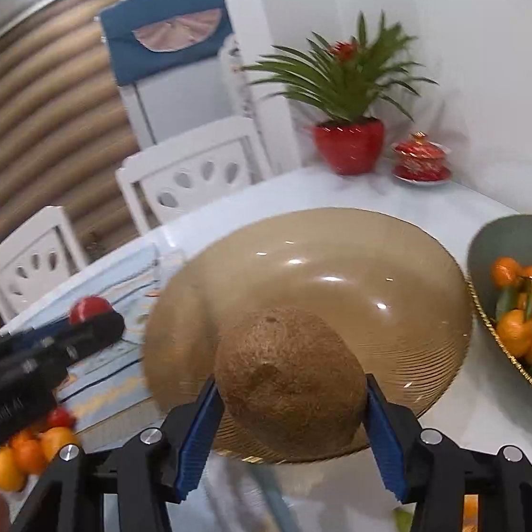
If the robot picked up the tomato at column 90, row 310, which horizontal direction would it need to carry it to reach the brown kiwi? right
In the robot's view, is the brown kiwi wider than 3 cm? yes
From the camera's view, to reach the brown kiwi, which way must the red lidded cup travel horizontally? left
